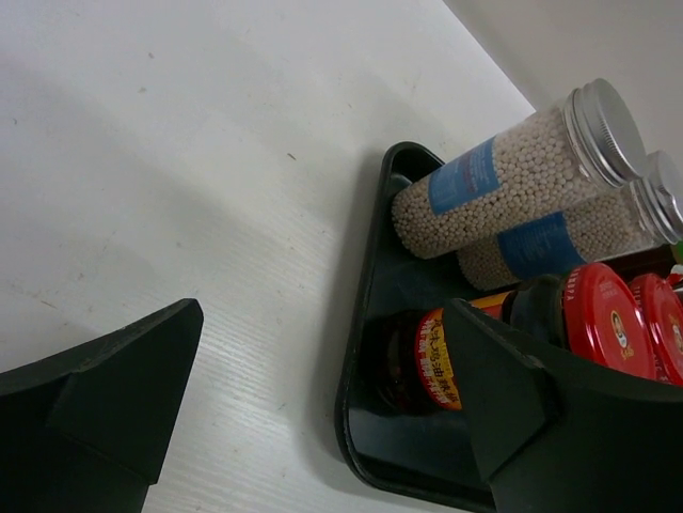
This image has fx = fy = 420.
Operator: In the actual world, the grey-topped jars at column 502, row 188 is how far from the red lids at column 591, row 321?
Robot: Around 104 millimetres
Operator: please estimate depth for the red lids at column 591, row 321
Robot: Around 162 millimetres
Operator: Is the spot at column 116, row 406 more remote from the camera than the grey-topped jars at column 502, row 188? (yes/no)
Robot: No
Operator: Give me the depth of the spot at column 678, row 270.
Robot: Around 291 millimetres
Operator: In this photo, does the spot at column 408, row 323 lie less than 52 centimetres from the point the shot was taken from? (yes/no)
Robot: Yes
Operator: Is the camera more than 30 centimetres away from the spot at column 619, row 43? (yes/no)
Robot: Yes
